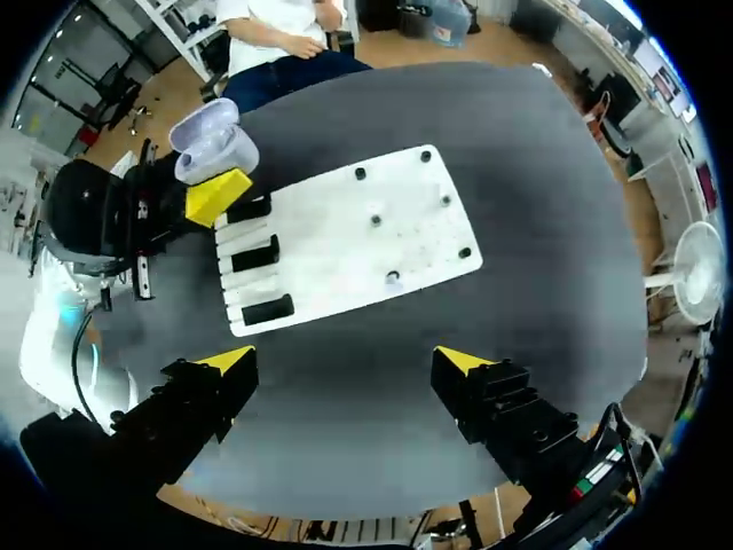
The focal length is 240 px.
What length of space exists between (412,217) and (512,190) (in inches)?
5.56

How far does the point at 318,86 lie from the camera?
0.304m

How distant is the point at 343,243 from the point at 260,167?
16.3cm

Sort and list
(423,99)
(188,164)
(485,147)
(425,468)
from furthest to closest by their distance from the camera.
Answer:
(423,99) > (485,147) > (425,468) > (188,164)

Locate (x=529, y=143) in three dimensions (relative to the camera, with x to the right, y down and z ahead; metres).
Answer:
(0.256, -0.179, 0.248)

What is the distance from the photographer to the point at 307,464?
233 mm

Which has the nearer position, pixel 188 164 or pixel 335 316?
pixel 188 164

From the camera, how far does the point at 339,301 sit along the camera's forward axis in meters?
0.250

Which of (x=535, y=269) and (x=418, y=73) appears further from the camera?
(x=418, y=73)

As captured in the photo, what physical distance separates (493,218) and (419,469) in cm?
32.0

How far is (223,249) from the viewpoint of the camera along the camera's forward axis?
0.902 feet

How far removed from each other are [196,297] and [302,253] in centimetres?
17.0

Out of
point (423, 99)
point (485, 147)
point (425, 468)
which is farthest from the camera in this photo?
point (423, 99)

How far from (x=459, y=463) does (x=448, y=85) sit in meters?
0.536

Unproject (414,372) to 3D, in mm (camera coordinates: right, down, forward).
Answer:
(64, 112, 235)

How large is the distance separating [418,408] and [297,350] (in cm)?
15.1

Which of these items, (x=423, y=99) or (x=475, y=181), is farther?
(x=423, y=99)

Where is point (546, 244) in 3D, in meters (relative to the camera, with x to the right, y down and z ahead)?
(0.241, -0.028, 0.230)

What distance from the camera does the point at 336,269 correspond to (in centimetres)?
25.4

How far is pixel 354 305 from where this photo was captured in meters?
0.247

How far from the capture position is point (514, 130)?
25.4cm

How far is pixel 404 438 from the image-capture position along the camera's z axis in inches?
8.87

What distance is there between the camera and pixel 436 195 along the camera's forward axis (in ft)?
0.822
